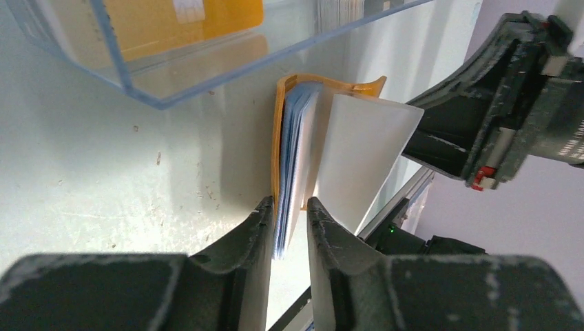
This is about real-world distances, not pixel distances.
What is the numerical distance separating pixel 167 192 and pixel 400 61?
0.265 meters

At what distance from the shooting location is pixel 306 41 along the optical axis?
0.177 metres

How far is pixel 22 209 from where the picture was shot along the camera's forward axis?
3.78 inches

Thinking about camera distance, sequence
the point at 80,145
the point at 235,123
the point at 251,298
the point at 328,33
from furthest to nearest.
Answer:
the point at 328,33, the point at 235,123, the point at 80,145, the point at 251,298

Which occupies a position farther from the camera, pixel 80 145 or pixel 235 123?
pixel 235 123

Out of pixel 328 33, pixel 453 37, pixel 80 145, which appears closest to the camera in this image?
pixel 80 145

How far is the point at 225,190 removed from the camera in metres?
0.169

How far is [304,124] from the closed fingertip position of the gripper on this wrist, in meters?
0.042

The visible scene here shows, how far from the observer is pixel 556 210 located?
1.888 feet

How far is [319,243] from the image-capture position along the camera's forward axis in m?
0.087

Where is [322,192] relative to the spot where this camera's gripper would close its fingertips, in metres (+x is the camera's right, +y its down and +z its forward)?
(0.021, -0.002, 0.050)

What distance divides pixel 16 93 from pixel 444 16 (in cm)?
42.2

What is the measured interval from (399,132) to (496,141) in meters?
0.061

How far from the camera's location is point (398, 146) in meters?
0.183

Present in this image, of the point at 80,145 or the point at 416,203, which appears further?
the point at 416,203

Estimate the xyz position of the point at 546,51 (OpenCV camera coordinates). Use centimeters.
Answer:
(13.0, -5.9, 15.2)

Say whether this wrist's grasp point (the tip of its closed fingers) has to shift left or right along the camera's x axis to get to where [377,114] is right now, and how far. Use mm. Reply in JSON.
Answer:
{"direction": "right", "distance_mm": 51}

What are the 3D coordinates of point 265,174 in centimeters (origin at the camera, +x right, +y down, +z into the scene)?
(-1.9, 0.6, 19.2)

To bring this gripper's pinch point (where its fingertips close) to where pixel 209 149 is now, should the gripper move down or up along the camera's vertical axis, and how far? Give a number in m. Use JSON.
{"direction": "up", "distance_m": 0.027}

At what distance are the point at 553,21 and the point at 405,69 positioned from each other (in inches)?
6.26

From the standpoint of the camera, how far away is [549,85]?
0.500 feet

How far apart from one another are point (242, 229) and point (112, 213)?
6.1 cm

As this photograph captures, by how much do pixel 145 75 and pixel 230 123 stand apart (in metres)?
0.050

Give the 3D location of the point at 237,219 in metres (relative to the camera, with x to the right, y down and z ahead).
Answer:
(-0.035, 0.034, 0.186)

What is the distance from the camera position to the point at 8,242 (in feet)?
0.316

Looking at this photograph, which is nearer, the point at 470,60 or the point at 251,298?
the point at 251,298

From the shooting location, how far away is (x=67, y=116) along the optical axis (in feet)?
0.317
